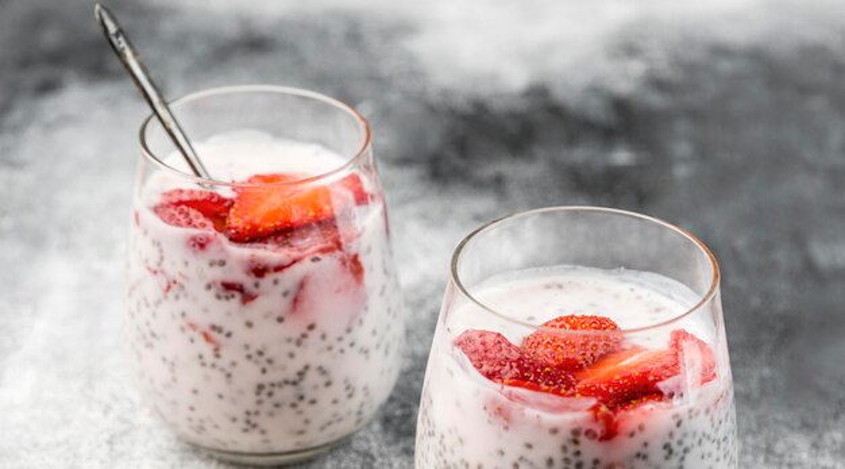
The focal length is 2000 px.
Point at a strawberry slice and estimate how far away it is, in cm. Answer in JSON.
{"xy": [288, 204], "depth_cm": 55.0}
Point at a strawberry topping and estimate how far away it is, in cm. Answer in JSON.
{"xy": [593, 365], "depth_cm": 47.3}
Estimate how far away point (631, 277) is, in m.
0.530
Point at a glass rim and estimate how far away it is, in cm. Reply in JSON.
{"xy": [587, 208], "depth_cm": 52.2}
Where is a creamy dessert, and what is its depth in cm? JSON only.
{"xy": [263, 296], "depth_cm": 55.0}
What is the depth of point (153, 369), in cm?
57.6
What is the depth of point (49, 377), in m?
0.646
